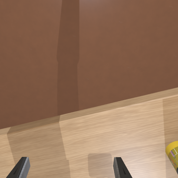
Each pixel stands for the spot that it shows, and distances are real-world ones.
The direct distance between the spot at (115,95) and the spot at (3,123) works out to 101.9 centimeters.
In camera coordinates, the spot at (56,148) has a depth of 35.8 centimeters.
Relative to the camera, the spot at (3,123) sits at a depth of 140.8 centimeters.
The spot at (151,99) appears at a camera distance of 31.0 centimeters.
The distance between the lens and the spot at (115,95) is 128.6 centimeters.
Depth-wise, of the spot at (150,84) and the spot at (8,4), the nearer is the spot at (8,4).
